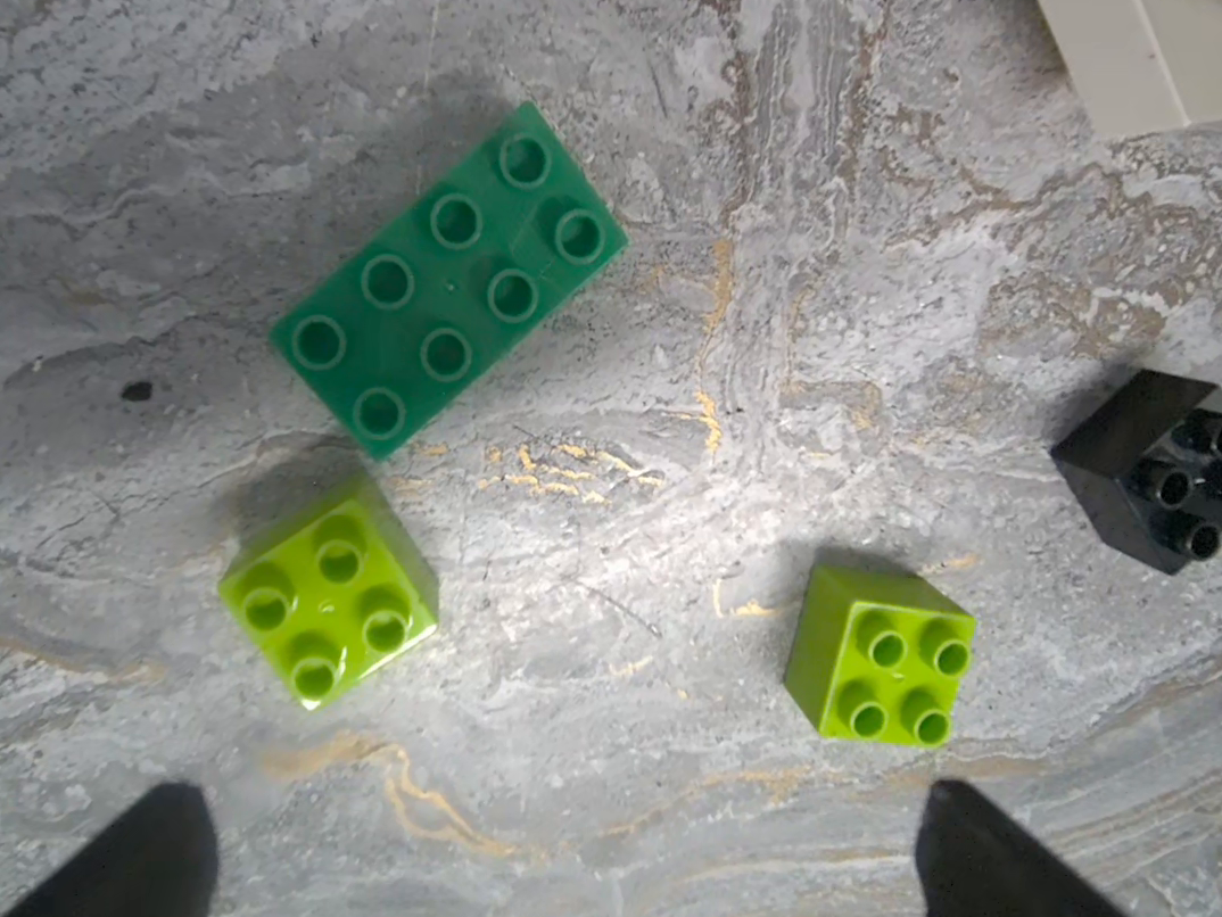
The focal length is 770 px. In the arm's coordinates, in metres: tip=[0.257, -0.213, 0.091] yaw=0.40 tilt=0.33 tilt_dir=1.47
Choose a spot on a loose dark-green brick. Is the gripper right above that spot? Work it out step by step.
Loose dark-green brick: at (448, 282)
Going straight down, the gripper lands at: (511, 581)
Offset right in the image ≈ -0.012 m
Offset up in the image ≈ 0.062 m
Image right, in the arm's axes = (cos(yaw), sin(yaw)) = (cos(0.40), sin(0.40)) = (0.921, 0.389)
Image up, in the arm's axes = (-sin(yaw), cos(yaw)) = (-0.389, 0.921)
Move = offset right × image right + offset up × image up = -0.012 × (0.921, 0.389) + 0.062 × (-0.389, 0.921) = (-0.035, 0.052) m
New position = tip + move = (0.257, -0.213) + (-0.035, 0.052) = (0.222, -0.161) m
Length of the move = √((-0.035)² + 0.052²) = 0.063 m
Lined up (within 0.02 m)? 0.063 ≥ 0.02, so no
